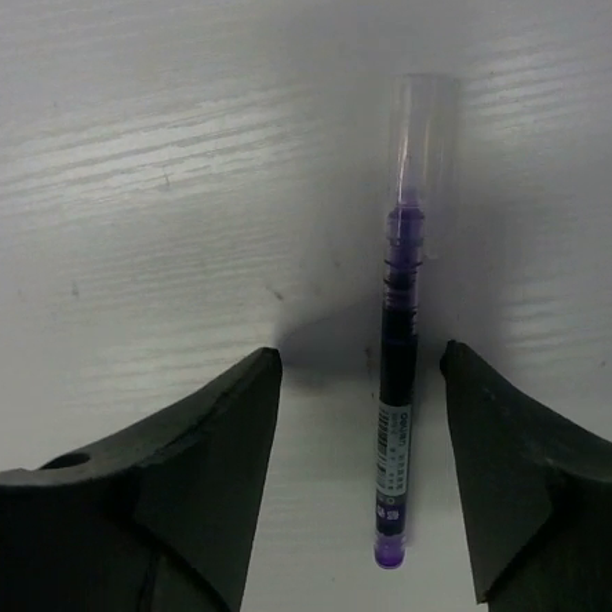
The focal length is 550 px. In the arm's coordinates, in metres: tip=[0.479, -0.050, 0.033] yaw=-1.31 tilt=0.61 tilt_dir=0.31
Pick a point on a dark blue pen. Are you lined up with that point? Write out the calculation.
Dark blue pen: at (399, 405)
Spot straight below the gripper: (363, 351)
Error right in the image: about 0.010 m
Error up in the image: about -0.013 m
Image right, in the arm's axes = (cos(yaw), sin(yaw)) = (cos(-1.31), sin(-1.31)) = (0.258, -0.966)
Image up, in the arm's axes = (-sin(yaw), cos(yaw)) = (0.966, 0.258)
Move = error right * image right + error up * image up = 0.010 * (0.258, -0.966) + (-0.013) * (0.966, 0.258) = (-0.010, -0.013) m
Target = tip + move = (0.479, -0.050) + (-0.010, -0.013) = (0.469, -0.063) m
Distance to move = sqrt((-0.010)^2 + (-0.013)^2) = 0.016 m
Lined up (within 0.02 m)? 0.016 < 0.02, so yes
